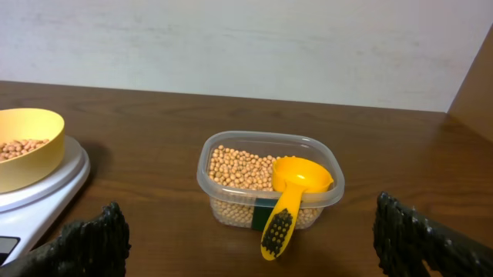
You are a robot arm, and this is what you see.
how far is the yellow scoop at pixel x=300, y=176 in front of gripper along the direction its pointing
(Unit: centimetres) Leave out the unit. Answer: 18.2
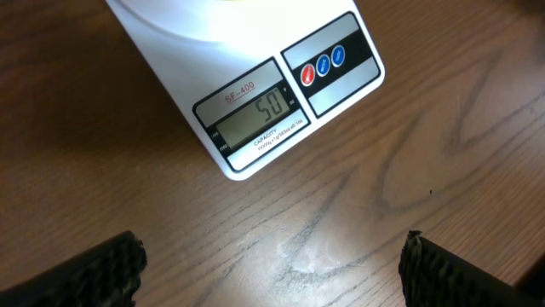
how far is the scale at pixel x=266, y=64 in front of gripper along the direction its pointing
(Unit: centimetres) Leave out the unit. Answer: 12.5
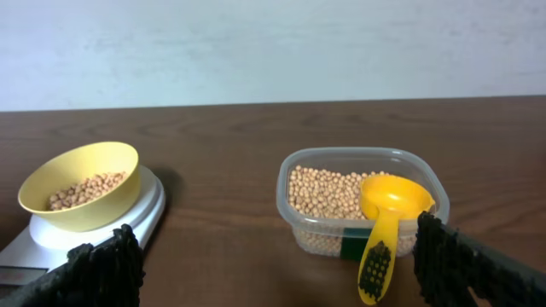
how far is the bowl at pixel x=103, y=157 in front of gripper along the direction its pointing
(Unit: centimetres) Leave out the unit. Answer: 24.4
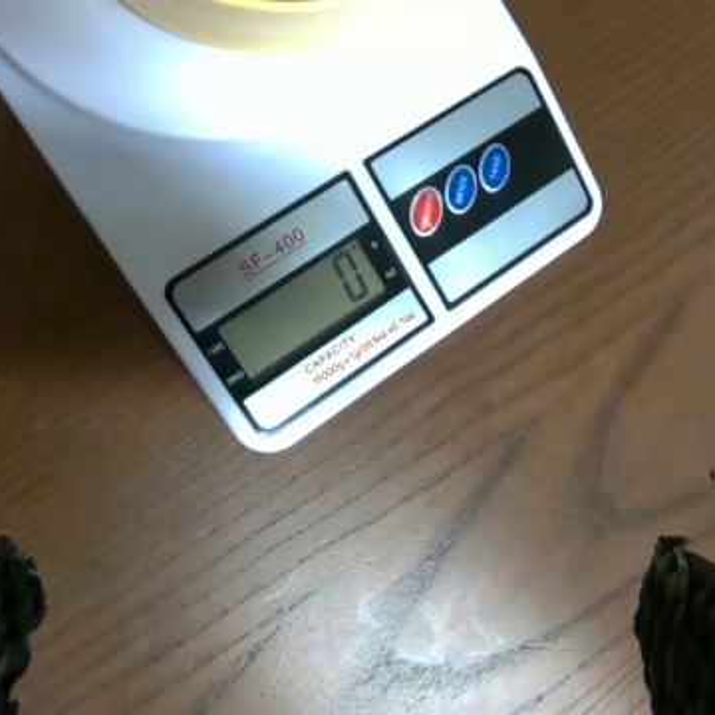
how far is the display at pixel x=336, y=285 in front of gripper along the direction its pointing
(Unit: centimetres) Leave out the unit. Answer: 12.0
